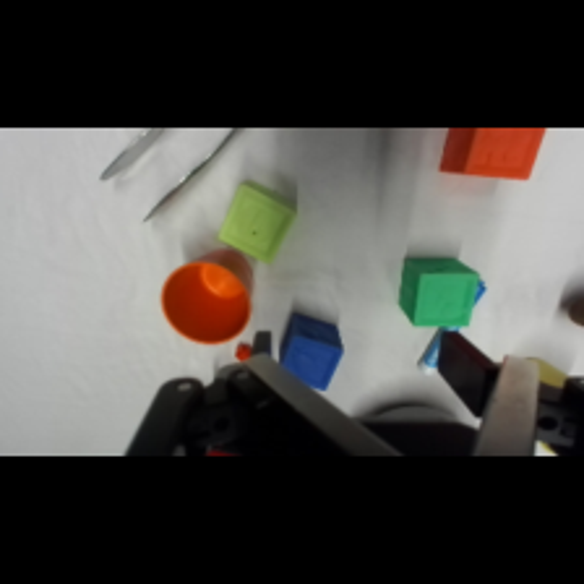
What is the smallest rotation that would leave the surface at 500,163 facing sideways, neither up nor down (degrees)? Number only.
90
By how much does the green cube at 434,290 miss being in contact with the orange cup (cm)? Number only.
15.1
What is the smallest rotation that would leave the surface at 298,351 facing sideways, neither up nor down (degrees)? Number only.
84
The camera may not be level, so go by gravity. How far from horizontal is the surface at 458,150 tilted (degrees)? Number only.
89
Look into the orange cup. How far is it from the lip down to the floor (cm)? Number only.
7.4
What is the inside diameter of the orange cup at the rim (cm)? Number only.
7.1
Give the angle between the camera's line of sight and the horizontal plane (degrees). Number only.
70
